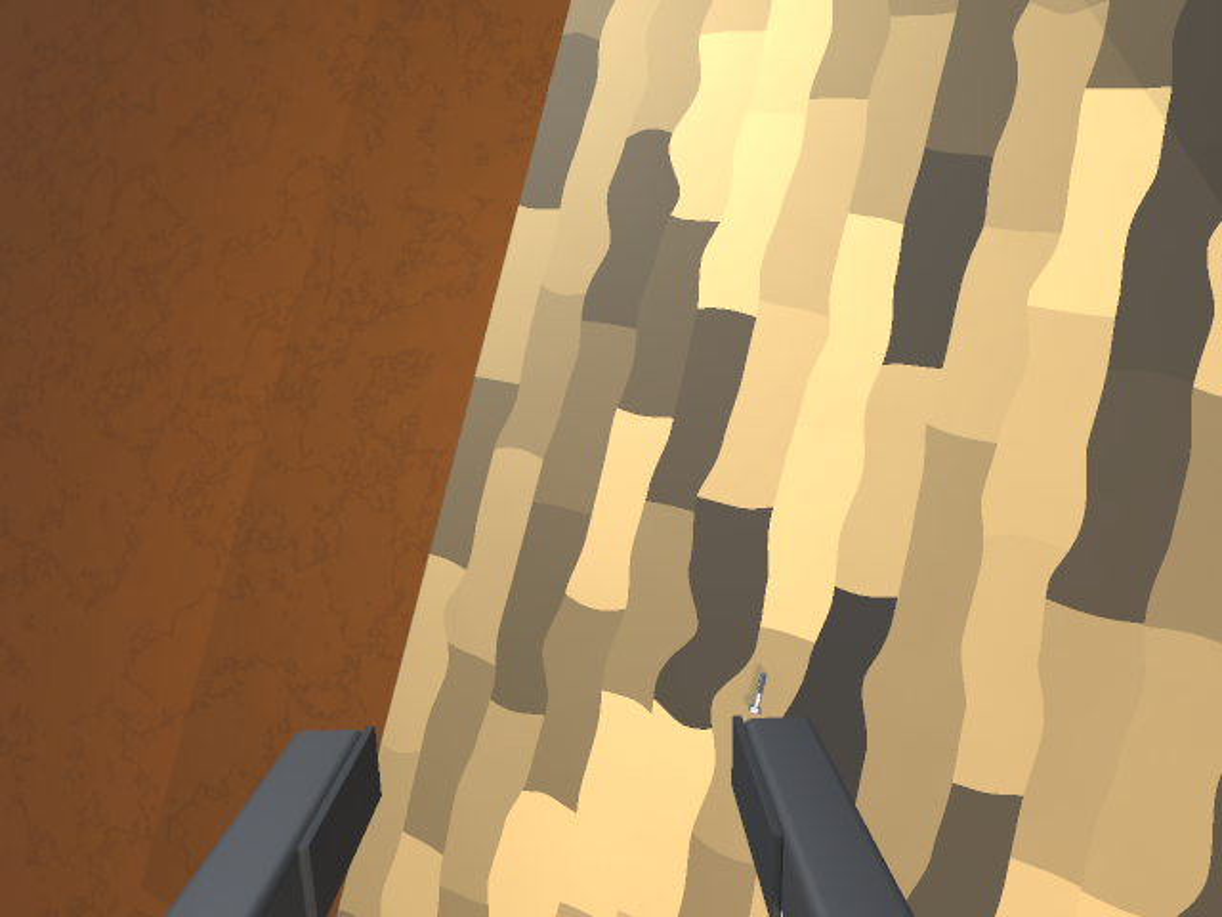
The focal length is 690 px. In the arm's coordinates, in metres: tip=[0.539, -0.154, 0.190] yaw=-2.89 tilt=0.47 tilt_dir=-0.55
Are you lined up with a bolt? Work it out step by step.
Bolt: at (758, 696)
Where the gripper would land: (748, 615)
Error right in the image ≈ 0.004 m
Error up in the image ≈ -0.043 m
Image right, in the arm's axes = (cos(yaw), sin(yaw)) = (cos(-2.89), sin(-2.89)) = (-0.969, -0.249)
Image up, in the arm's axes = (-sin(yaw), cos(yaw)) = (0.249, -0.969)
Move = error right × image right + error up × image up = 0.004 × (-0.969, -0.249) + (-0.043) × (0.249, -0.969) = (-0.015, 0.041) m
New position = tip + move = (0.539, -0.154) + (-0.015, 0.041) = (0.524, -0.113) m
Length of the move = √((-0.015)² + 0.041²) = 0.044 m
Lined up (within 0.02 m)? 0.044 ≥ 0.02, so no
